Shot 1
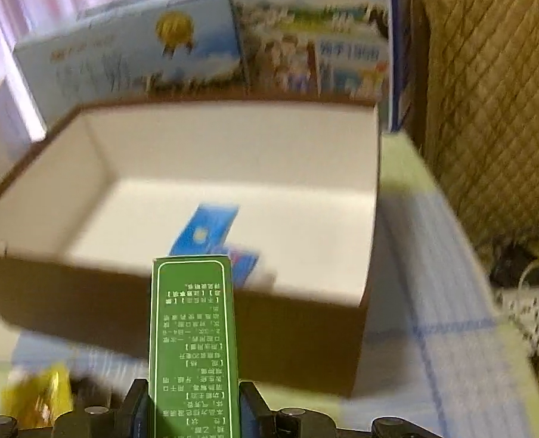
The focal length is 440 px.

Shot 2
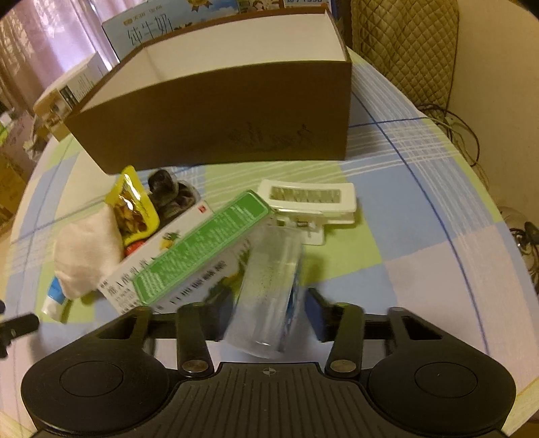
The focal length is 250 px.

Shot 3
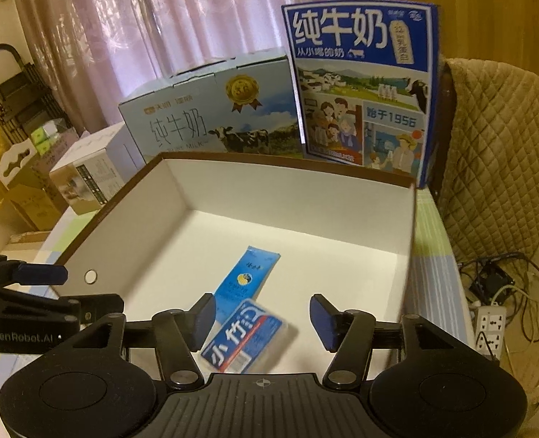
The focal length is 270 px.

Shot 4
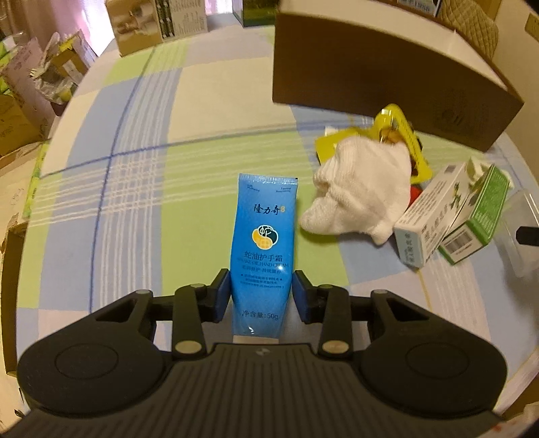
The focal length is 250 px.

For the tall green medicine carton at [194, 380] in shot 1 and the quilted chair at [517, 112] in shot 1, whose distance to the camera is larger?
the quilted chair
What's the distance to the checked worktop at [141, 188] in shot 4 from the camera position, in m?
0.228 m
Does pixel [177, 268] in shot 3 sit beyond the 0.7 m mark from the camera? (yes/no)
no
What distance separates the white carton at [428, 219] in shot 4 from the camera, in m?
0.163 m
